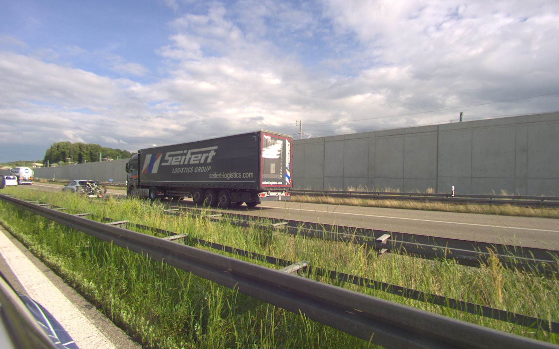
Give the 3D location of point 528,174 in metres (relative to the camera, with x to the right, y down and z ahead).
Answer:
(16.13, 0.08, 18.49)

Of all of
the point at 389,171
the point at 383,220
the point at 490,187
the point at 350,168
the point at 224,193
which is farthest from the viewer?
the point at 350,168

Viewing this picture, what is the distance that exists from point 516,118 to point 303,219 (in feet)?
55.9

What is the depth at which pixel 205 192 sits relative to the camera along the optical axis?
58.9 feet

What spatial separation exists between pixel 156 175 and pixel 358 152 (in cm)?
1700

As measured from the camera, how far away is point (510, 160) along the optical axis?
1909cm

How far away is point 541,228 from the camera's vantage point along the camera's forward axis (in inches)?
381

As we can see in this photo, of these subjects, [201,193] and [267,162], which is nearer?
[267,162]

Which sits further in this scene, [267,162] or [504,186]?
[504,186]

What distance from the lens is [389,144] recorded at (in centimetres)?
2433

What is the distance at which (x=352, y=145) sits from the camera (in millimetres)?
26540

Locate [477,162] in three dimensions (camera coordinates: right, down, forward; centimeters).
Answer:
(1411, -74, 2031)

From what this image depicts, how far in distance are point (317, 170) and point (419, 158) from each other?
12.7 metres

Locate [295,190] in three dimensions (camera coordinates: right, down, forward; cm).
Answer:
(91, 72, 1278)

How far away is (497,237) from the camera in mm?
8107

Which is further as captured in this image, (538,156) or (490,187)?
(490,187)

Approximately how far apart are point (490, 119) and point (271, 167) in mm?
16439

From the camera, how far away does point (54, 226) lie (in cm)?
735

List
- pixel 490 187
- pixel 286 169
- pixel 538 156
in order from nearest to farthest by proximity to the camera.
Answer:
pixel 286 169 < pixel 538 156 < pixel 490 187

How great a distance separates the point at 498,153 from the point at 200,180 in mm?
19703

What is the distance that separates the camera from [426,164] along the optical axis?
22.4m

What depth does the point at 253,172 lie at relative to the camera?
47.5 feet

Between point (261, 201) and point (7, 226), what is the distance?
9.10 meters
